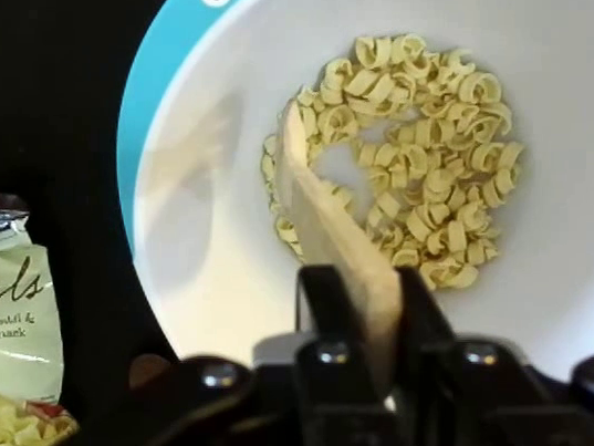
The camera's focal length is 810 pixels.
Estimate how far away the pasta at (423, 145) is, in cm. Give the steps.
Real span ≈ 15.1 cm
Edge pixels: (351, 54), (497, 238)
Span in the image = √((497 - 351)² + (238 - 54)²) = 235 px
Depth = focal length · real span / span in the image = 810 · 15.1 / 235 = 52.0 cm
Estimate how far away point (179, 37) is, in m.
0.37
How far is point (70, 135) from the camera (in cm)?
54.7
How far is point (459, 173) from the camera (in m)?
0.52
